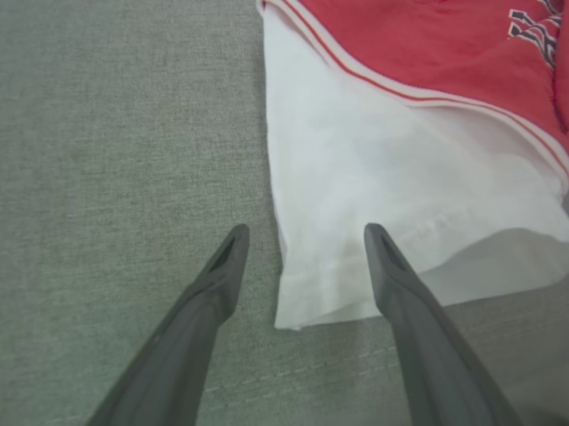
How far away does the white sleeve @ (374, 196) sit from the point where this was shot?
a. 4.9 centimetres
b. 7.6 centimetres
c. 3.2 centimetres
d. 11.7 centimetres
d
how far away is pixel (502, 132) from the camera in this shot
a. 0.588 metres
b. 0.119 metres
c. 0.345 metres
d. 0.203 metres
b
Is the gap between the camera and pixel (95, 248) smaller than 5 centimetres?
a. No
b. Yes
a
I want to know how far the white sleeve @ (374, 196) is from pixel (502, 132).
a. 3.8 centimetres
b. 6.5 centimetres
b
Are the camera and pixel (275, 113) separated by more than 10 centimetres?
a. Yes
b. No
a
